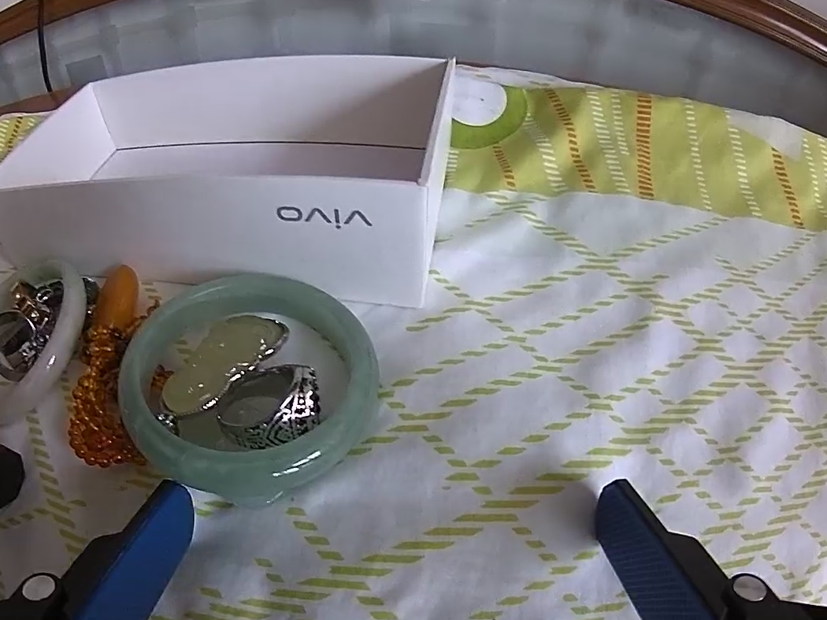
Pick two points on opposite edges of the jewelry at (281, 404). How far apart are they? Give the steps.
True size ≈ 2.6 cm
Endpoints: (217, 418), (319, 397)
Size in pixels = sqrt((319 - 217)^2 + (418 - 397)^2) = 104 px
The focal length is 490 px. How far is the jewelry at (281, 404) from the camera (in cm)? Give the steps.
Distance = focal length * true size / size in pixels = 490 * 2.6 / 104 = 12.2 cm
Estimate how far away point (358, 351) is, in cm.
13.1
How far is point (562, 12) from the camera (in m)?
0.30
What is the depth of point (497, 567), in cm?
10.4
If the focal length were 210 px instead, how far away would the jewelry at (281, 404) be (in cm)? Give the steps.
Distance = focal length * true size / size in pixels = 210 * 2.6 / 104 = 5.2 cm
